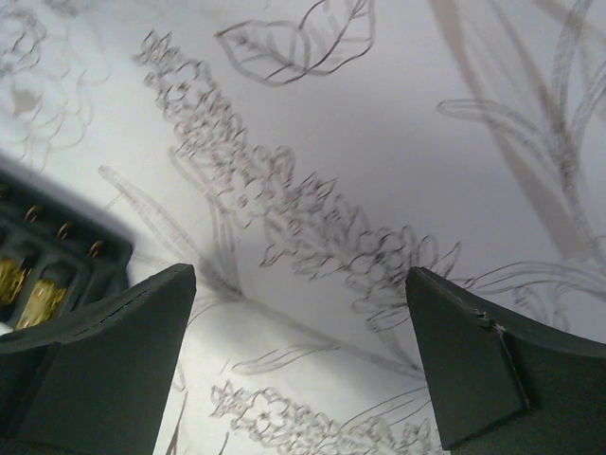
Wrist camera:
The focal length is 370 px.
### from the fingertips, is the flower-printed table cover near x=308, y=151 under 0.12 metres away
Yes

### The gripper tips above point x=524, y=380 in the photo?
Yes

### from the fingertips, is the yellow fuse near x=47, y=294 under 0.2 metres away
Yes

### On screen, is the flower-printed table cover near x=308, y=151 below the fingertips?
No

